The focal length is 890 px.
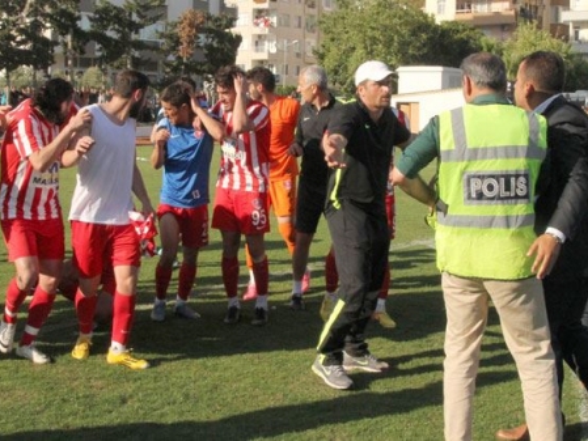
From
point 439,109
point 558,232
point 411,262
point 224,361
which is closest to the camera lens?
point 558,232

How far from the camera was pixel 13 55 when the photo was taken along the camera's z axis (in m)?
52.0

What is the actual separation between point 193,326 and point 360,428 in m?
2.65

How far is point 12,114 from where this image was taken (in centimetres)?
630

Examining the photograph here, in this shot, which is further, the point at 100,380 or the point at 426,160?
the point at 100,380

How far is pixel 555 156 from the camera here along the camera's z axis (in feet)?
14.7

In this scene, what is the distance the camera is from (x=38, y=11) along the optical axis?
172ft

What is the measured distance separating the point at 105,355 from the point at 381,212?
229 centimetres

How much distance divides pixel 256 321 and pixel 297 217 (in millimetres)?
1126

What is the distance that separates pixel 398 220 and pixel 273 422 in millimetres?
9395

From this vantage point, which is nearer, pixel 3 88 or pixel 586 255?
pixel 586 255

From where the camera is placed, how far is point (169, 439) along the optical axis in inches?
195

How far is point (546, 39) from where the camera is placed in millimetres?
68693

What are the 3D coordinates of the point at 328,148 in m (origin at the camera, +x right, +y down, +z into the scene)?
(0.20, -0.43, 5.26)

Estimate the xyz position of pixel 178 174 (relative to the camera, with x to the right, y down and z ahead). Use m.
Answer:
(-0.96, -0.38, 7.45)

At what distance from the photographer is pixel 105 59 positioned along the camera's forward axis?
56.8 metres

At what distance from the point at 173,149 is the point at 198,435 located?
3.07 metres

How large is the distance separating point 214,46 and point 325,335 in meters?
60.9

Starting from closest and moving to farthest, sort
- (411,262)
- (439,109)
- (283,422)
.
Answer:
(283,422), (411,262), (439,109)

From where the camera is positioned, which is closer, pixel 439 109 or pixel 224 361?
pixel 224 361

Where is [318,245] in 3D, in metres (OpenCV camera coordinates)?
(0.33, 0.33, 11.81)

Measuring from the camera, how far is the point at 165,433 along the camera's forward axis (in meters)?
5.03

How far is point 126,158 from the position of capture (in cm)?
632
